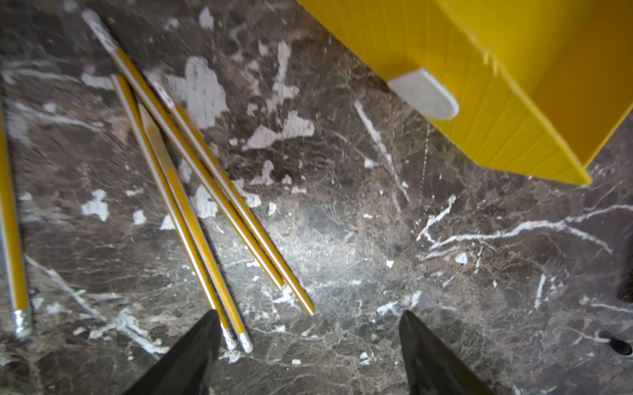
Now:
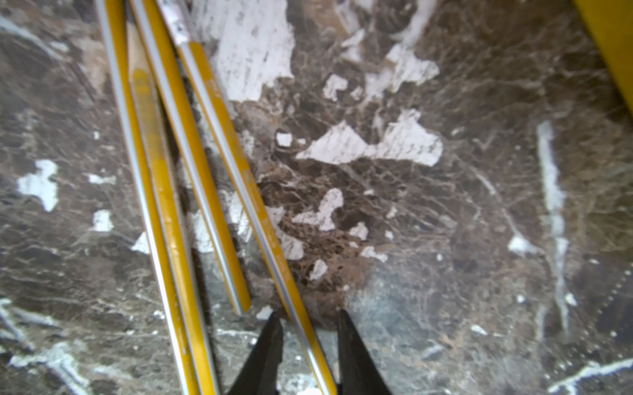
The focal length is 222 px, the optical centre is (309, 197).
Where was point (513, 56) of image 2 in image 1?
[330, 75]
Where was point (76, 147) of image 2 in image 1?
[115, 177]
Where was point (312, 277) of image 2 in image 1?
[269, 214]
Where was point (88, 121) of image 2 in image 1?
[120, 160]
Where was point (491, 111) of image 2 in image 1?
[330, 102]
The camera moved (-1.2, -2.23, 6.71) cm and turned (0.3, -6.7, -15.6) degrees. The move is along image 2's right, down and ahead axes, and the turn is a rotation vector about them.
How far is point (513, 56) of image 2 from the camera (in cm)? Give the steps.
Same point in image 1: (330, 75)
Lens distortion: small, but non-square pixels can throw off triangulation
Depth ≈ 6.2 cm
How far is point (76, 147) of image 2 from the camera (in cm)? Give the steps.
Same point in image 1: (115, 177)
Lens distortion: small
Corrected for the turn = (115, 177) rotated by (-0.3, 6.7, 15.6) degrees = (167, 136)
Parallax in x = 167 − 76 = 91 px
Pixels from centre = 167 − 309 = -142 px
Depth = (focal length × move right − pixels from centre × move ahead) / parallax = (222 × (-1.2) − (-142) × 6.71) / 91 = (-266.4 − (-952.82)) / 91 = 686.42 / 91 = 7.5 cm
